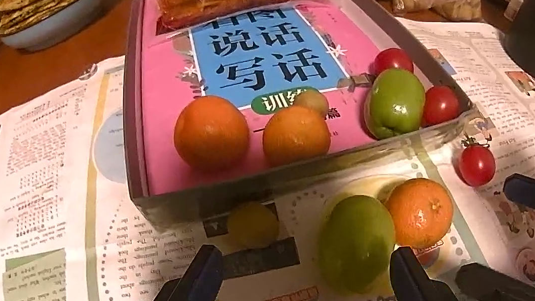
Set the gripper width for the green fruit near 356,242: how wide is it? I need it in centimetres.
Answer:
3.8 cm
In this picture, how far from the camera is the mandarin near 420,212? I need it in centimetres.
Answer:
15.6 cm
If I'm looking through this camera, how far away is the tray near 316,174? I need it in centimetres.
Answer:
17.2 cm
